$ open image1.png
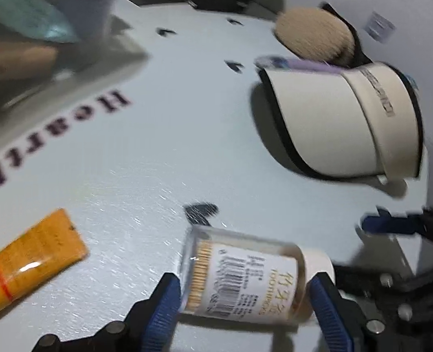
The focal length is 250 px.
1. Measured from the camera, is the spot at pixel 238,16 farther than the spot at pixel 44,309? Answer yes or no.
Yes
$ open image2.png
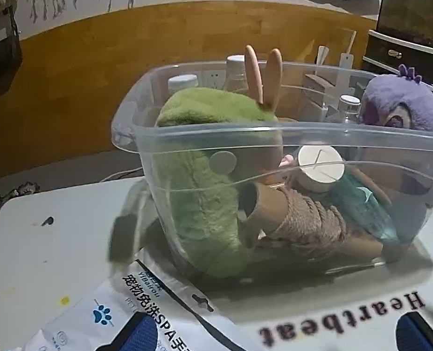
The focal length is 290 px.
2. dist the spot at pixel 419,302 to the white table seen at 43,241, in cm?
Around 56.4 cm.
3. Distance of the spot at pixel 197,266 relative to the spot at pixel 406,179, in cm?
I'd say 23.4 cm.
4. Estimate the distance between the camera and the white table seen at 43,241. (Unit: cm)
That's 40.2 cm.
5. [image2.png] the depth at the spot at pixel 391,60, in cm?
It's roughly 64.1 cm from the lens.
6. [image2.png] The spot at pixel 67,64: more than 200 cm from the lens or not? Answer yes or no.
No
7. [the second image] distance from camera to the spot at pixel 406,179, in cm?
It's 24.1 cm away.
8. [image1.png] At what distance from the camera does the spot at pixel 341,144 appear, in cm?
Depth: 21.3 cm.
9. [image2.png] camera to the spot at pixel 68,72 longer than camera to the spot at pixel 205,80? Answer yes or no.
Yes
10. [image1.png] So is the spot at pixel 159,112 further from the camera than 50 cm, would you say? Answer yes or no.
No
